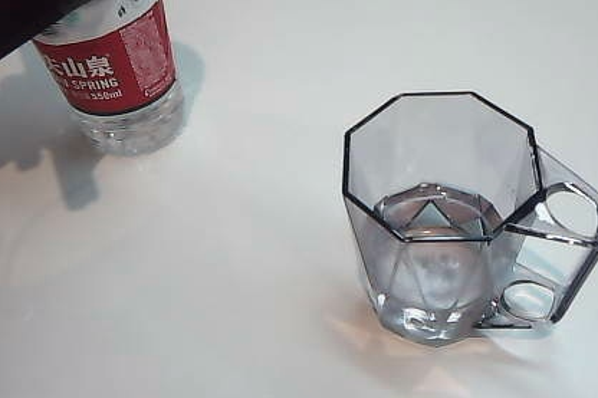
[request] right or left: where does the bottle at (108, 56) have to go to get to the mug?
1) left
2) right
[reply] 2)
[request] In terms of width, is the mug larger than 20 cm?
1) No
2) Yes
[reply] 1)
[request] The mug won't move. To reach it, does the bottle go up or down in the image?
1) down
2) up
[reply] 1)
